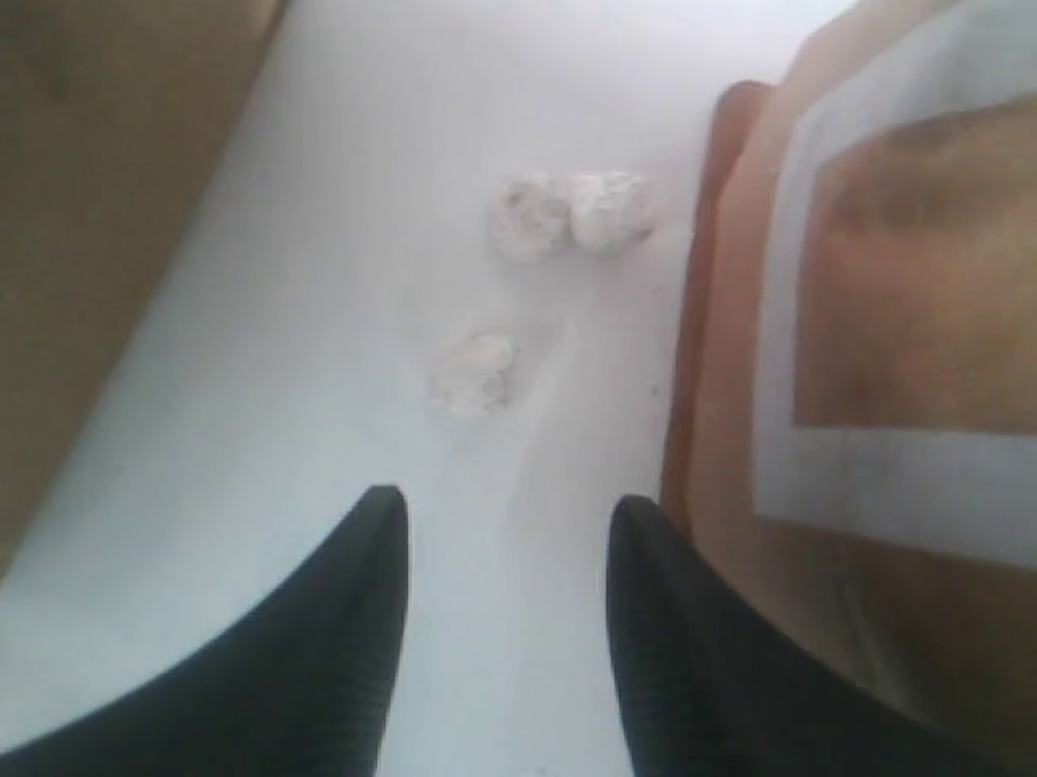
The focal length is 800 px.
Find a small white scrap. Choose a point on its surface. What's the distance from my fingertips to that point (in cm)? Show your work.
Where the fingertips would meet: at (512, 564), depth ≈ 12.0 cm
Small white scrap: at (470, 381), depth ≈ 16.4 cm
Ahead = object depth - fingertip depth = 16.4 - 12.0 = 4.4 cm
Right of the fingertips ≈ -0.9 cm
Down from the fingertips ≈ -2.6 cm
Straight-line distance = √(ahead² + right² + down²) = √(4.4² + (-0.9)² + (-2.6)²) = 5.2 cm
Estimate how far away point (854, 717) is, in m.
0.070
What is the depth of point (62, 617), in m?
0.148
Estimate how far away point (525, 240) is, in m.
0.172
